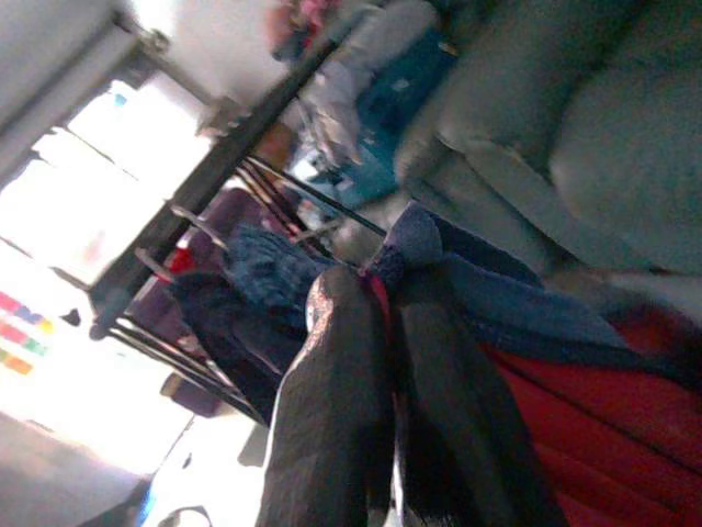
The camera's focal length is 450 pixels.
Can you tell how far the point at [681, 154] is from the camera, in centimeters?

56.0 centimeters

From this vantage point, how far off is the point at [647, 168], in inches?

23.8 inches

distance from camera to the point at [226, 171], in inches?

21.1 inches

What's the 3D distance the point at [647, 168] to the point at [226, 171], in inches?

22.3 inches

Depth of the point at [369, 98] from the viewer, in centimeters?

101.7 centimeters

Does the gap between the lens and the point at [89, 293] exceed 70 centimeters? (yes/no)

no

